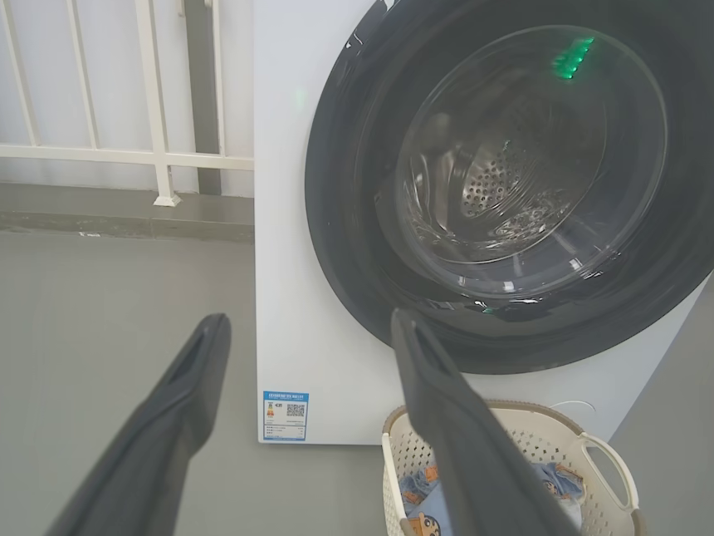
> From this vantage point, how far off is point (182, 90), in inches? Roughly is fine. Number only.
41
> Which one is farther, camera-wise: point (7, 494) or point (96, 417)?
point (96, 417)
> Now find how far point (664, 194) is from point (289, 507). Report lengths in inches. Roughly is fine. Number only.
23
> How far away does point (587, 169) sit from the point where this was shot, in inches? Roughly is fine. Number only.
19
